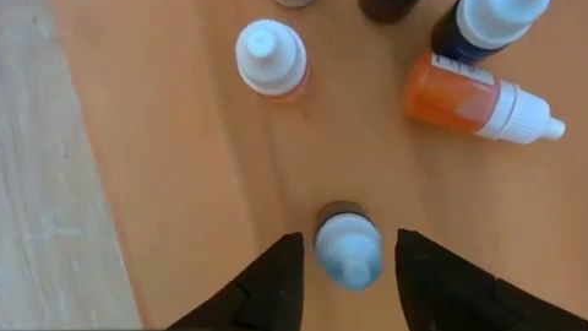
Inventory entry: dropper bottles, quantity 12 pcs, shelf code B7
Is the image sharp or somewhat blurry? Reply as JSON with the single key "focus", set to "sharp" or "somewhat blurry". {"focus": "somewhat blurry"}
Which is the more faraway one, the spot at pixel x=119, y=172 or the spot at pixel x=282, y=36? spot at pixel x=119, y=172
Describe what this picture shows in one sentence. A gripper's two black fingers are on either side of a small bottle with a pale cap, with several other small capped bottles on an orange-brown surface.
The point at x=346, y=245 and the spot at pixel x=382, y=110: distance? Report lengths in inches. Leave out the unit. 1.9
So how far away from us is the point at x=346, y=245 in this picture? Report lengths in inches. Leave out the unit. 3.7
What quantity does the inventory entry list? 12 pcs
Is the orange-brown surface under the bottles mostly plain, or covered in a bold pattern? It is mostly plain, with only some faint shadows across it.
